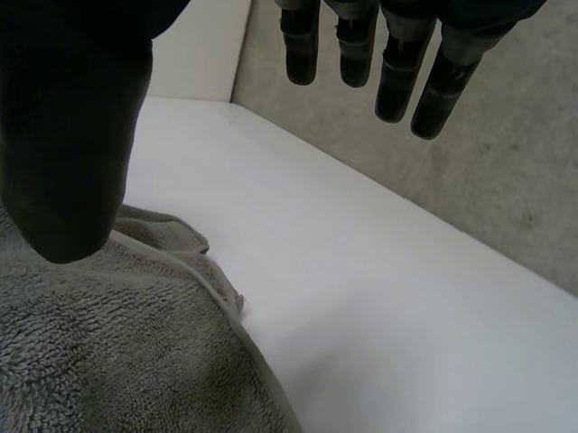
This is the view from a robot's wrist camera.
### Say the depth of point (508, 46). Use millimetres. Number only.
557

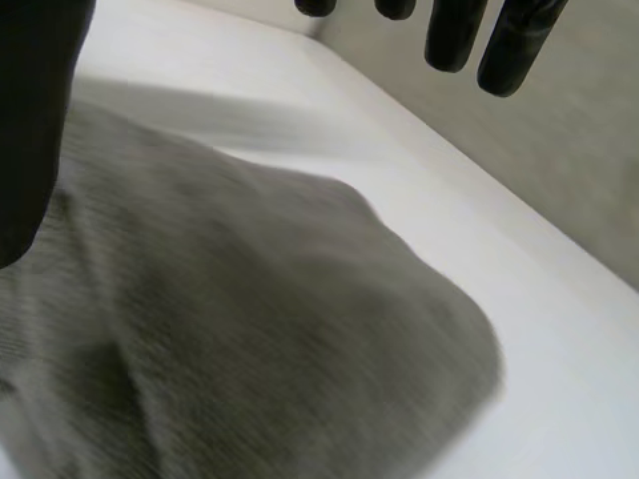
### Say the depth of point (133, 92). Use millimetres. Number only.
435

